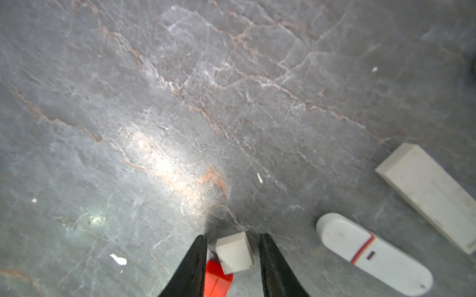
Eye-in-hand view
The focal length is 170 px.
What's the depth to the white block? 3.0 in
What's the depth to the small white cap? 3.6 in
What's the depth to the red usb drive? 3.8 in
How wide should I open the fingers to get around the small white cap? 0.8 in
